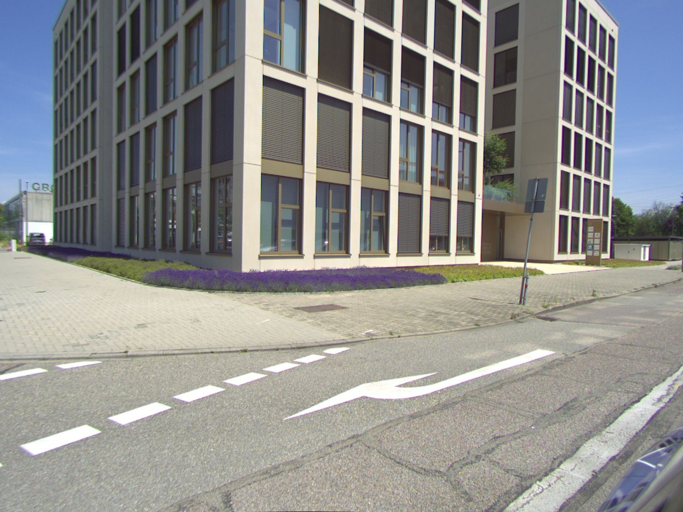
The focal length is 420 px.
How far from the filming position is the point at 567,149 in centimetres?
3670

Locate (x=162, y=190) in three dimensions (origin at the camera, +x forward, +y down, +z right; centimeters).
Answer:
(2107, -321, -916)

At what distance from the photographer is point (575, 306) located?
12.8 metres

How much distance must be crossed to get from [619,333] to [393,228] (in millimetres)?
12975

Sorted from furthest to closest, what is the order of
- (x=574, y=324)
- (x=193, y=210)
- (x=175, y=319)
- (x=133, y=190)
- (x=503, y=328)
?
(x=133, y=190), (x=193, y=210), (x=574, y=324), (x=503, y=328), (x=175, y=319)

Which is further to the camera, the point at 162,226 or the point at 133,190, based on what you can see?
the point at 133,190

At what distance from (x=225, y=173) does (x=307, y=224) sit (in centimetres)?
376

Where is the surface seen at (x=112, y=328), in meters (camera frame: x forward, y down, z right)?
(7.30, 1.25, -4.09)

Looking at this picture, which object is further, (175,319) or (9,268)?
(9,268)

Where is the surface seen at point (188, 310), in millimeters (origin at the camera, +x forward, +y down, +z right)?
(9048, 1147, -3349)

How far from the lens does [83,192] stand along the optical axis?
33.9 metres

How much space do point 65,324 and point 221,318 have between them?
9.20 ft

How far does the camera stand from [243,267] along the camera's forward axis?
15215 mm

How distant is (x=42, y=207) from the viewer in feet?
192

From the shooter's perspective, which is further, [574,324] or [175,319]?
[574,324]

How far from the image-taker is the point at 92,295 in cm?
1035

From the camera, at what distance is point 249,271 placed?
14872mm

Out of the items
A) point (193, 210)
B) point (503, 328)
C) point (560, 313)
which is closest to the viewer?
point (503, 328)

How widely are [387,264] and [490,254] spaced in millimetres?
18430

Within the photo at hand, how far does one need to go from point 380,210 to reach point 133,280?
12.0 m

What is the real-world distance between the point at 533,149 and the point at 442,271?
22125 mm

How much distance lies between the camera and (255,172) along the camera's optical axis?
1539 cm

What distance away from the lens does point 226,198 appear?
16.5 meters
